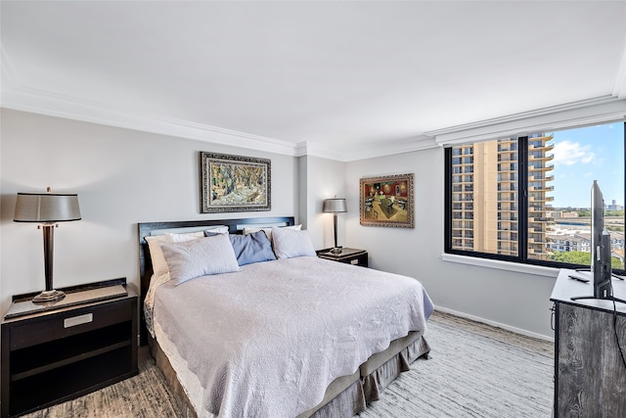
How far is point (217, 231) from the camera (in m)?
3.311
